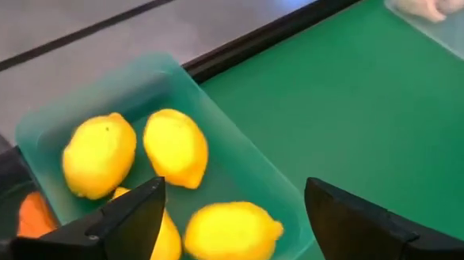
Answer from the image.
If this photo were placed immediately to the left of another photo, would the teal basket at pixel column 150, row 86 be closer to the join than to this photo's outer edge?
(1) no (2) yes
1
To tow the teal basket at pixel column 150, row 86 closer to the centre of the photo, which side of it should the rope be tied to, right or left?
(1) left (2) right
2
